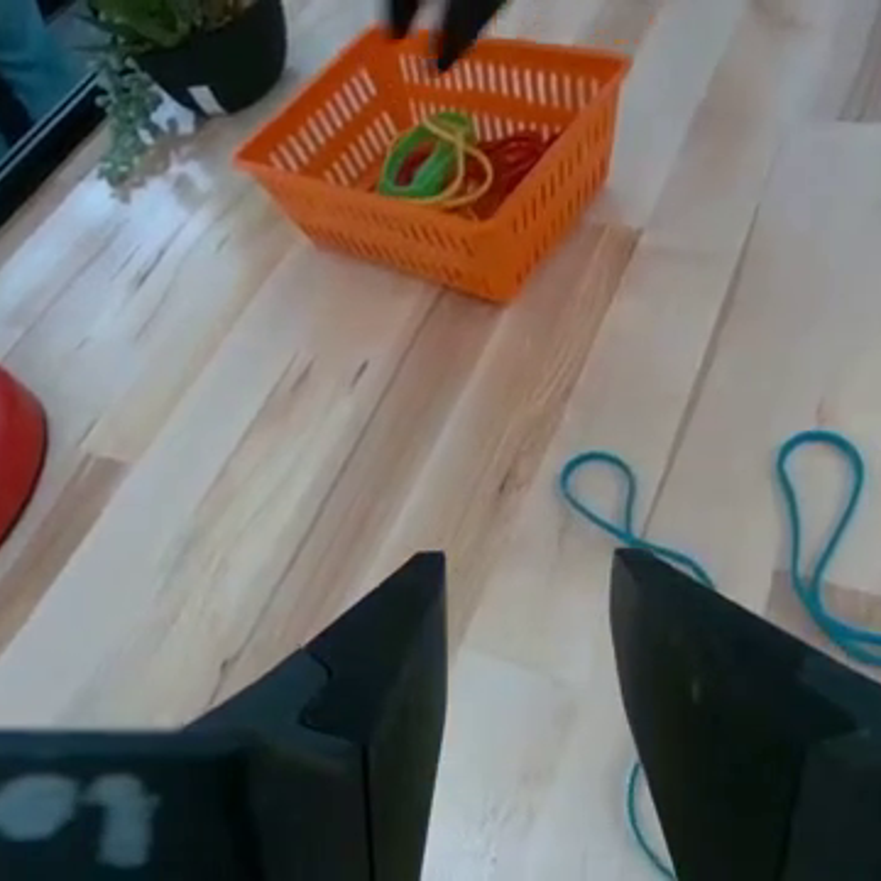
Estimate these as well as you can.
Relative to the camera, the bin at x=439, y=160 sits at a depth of thirty-eight centimetres.
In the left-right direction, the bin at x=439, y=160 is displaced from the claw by two centimetres left.
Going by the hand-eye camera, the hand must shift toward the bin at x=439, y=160 up.
